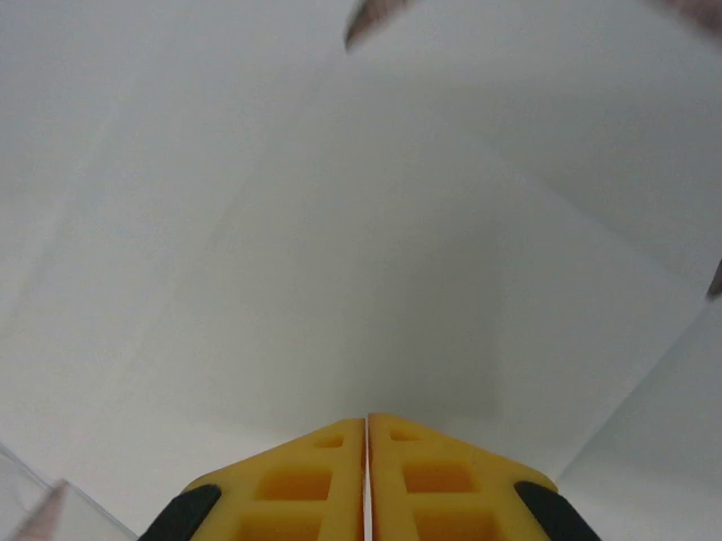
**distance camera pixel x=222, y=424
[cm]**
11.7 centimeters.

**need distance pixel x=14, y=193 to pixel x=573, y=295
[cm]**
About 15.0 centimeters.

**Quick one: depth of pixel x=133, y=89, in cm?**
Around 11.3 centimeters.

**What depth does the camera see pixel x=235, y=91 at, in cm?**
Somewhere near 11.0 centimeters.

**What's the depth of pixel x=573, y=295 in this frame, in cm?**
About 10.3 centimeters from the camera.

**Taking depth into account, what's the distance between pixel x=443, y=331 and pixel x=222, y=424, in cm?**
Just about 6.4 centimeters.

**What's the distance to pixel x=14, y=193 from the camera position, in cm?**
Roughly 12.1 centimeters from the viewpoint.

